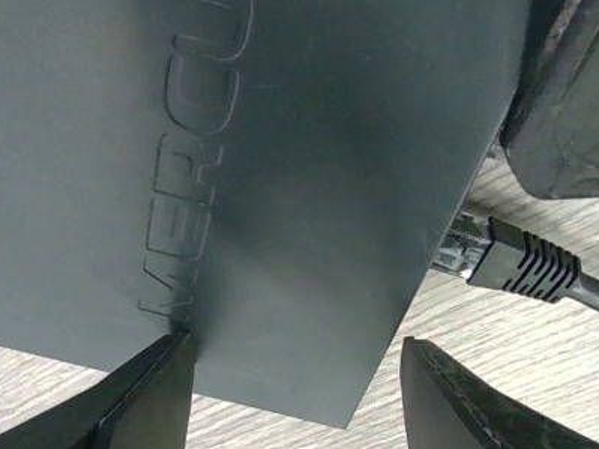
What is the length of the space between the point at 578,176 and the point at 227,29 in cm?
6.2

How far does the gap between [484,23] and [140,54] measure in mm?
55

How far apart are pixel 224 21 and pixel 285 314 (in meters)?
0.064

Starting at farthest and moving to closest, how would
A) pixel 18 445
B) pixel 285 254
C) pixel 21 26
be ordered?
pixel 285 254
pixel 21 26
pixel 18 445

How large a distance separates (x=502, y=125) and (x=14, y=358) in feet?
0.525

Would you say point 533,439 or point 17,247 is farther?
point 17,247

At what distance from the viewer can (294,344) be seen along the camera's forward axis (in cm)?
14.5

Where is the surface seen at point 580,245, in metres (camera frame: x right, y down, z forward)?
(0.066, 0.005, 0.152)

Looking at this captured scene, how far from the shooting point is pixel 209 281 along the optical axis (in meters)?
0.136

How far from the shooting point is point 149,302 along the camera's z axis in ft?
0.463

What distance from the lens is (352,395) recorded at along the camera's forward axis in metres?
0.154

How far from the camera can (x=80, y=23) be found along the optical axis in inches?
4.14

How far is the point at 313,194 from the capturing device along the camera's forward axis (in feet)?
0.397

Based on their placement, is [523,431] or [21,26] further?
[21,26]

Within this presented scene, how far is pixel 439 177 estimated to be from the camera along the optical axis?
0.382 feet

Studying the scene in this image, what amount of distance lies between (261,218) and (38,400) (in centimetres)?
13.0

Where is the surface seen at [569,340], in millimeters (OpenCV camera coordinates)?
(72, 31, 170)

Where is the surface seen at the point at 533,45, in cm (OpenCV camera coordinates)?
(3.6, -2.7, 10.1)

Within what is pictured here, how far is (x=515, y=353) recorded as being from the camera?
175 millimetres

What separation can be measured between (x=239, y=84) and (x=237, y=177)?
0.018 m

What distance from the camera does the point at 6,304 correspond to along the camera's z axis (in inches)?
5.70

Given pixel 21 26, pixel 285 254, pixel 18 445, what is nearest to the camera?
pixel 18 445

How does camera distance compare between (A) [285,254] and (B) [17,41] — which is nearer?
(B) [17,41]
